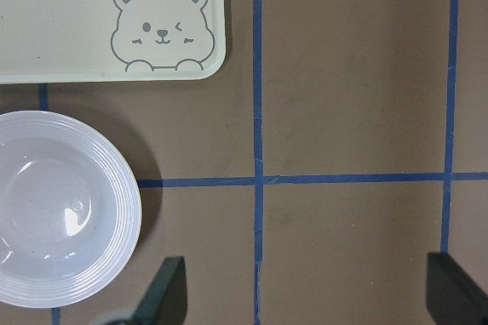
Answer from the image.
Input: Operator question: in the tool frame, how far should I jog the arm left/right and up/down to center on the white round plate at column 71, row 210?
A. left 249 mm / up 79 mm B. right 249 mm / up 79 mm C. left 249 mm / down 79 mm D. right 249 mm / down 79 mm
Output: C. left 249 mm / down 79 mm
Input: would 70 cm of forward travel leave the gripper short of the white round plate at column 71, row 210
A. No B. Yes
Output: A. No
